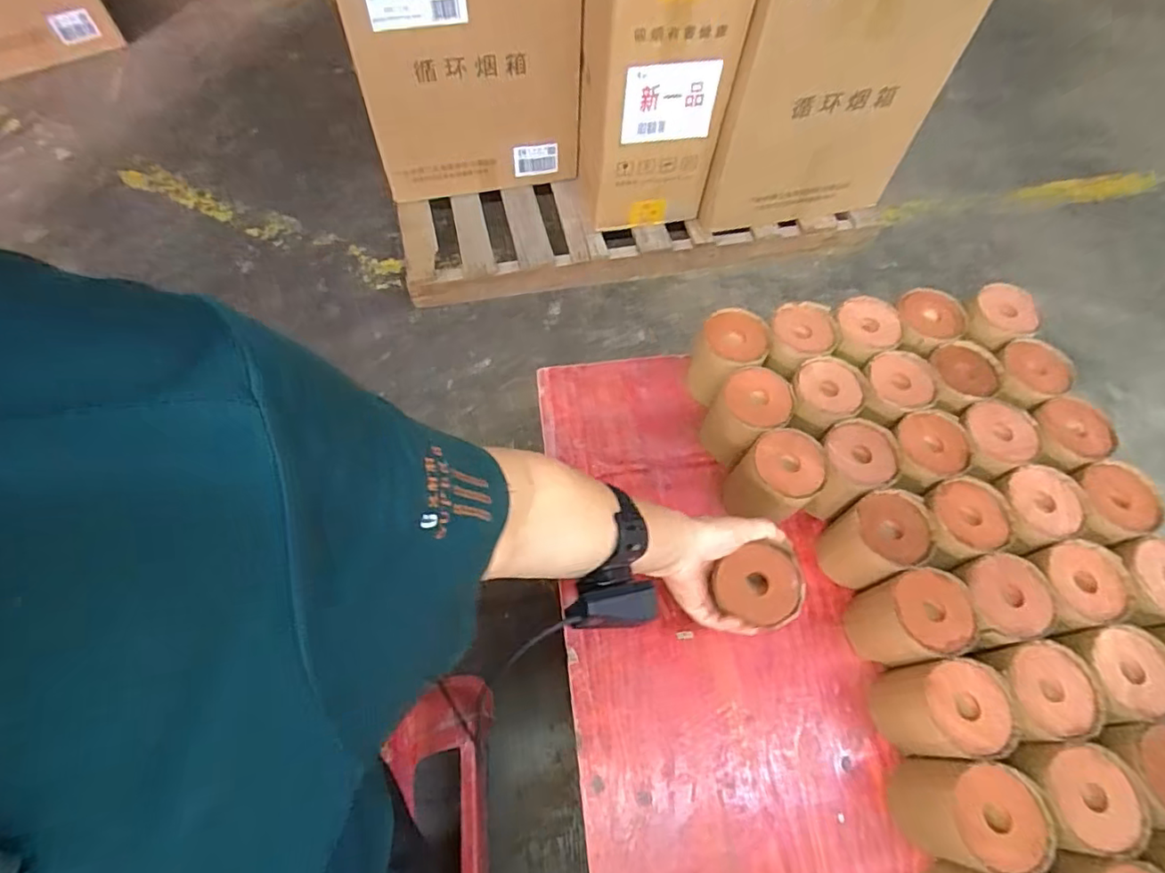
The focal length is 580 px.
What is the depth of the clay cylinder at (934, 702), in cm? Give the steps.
Edge pixels: (868, 708), (1013, 708)
Actual size ≈ 14.3 cm
Size in the image = 1013 - 868 = 145 px
Distance from the camera = focal length * actual size / size in the image = 580 * 14.3 / 145 = 57.2 cm
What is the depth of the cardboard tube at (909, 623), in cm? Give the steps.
Edge pixels: (842, 618), (977, 618)
Actual size ≈ 14.1 cm
Size in the image = 977 - 842 = 135 px
Distance from the camera = focal length * actual size / size in the image = 580 * 14.1 / 135 = 60.6 cm
